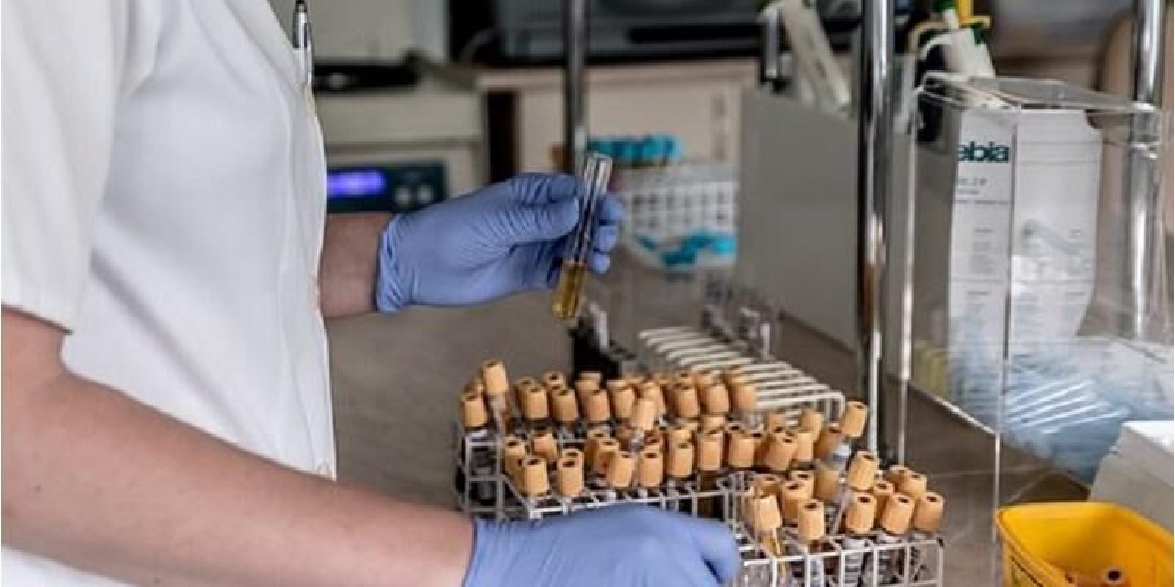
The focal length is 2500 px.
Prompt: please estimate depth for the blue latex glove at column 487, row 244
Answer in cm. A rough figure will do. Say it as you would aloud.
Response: One hundred fifty-one centimetres

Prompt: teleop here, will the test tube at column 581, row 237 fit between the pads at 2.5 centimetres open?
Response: Yes

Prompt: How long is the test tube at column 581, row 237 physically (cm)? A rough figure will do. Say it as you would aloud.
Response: Ten centimetres

